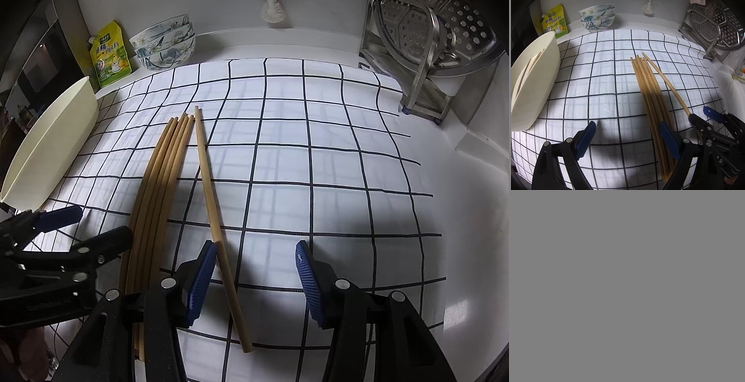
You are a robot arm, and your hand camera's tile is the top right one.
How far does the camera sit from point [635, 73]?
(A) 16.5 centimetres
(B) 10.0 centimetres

(A) 16.5 centimetres

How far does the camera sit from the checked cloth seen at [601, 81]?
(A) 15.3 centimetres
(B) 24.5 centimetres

(A) 15.3 centimetres

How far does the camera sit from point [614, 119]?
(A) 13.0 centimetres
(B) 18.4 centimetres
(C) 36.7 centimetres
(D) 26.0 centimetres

(A) 13.0 centimetres

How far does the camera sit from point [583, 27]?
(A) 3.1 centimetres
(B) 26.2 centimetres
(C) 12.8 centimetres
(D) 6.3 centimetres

(B) 26.2 centimetres

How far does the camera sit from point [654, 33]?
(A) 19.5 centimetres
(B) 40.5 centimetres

(A) 19.5 centimetres

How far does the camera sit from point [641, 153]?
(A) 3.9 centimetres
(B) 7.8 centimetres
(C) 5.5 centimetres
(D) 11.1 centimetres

(D) 11.1 centimetres

